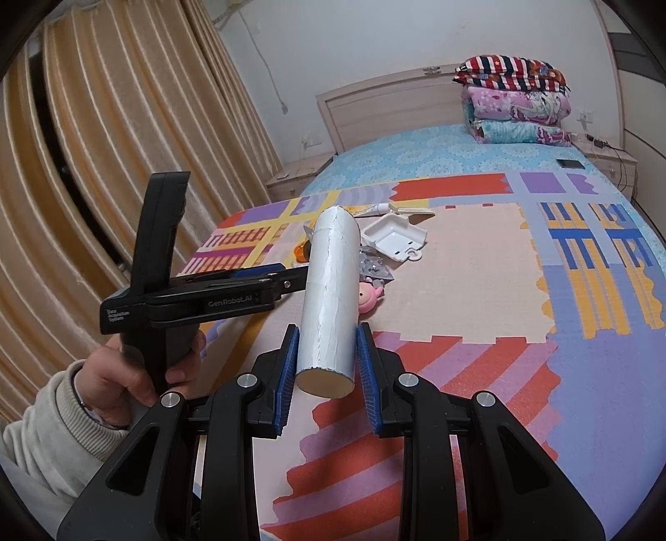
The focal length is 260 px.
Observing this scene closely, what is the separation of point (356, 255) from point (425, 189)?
206 mm

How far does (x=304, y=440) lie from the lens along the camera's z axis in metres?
0.138

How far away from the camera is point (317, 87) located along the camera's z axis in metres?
1.275

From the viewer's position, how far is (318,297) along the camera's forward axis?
0.384 ft

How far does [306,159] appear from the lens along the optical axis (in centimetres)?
163.8

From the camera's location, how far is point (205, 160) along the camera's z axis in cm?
122.8

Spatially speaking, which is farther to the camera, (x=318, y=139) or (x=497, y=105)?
(x=318, y=139)

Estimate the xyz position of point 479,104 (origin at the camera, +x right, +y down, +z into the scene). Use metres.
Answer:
(0.636, -0.729, 0.790)

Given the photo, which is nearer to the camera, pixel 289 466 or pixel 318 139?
pixel 289 466

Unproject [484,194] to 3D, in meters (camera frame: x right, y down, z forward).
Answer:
(0.171, -0.088, 0.242)

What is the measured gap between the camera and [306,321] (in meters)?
0.112

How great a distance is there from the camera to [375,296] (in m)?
0.190

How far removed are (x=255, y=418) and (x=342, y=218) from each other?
0.113 metres

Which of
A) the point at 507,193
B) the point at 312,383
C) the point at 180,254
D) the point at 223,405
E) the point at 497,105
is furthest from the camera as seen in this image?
the point at 180,254

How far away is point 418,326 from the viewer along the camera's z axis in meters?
0.169

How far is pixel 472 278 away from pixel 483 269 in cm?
1.4

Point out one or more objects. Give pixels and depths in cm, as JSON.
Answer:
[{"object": "white cardboard paper tube", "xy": [330, 291], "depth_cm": 11.9}]

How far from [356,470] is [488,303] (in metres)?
0.139
